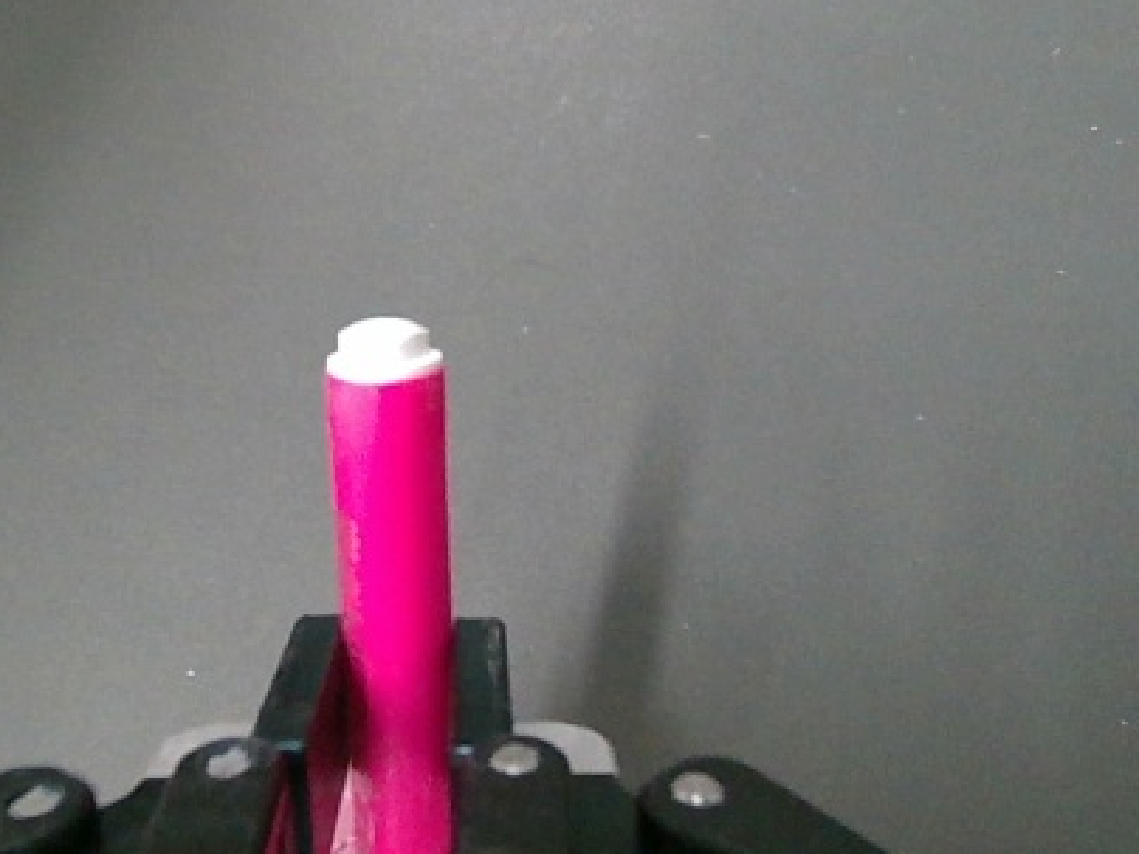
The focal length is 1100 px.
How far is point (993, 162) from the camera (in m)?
0.315
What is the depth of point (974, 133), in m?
0.320
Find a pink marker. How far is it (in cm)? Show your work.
Pixel: (384, 376)
Opposite edges: (347, 652), (449, 649)
Size in the image = √((449 - 347)² + (652 - 649)²) = 102 px
Real size ≈ 1.4 cm
Depth = focal length · real size / size in the image = 1100 · 1.4 / 102 = 15.1 cm
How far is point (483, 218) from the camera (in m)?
0.326
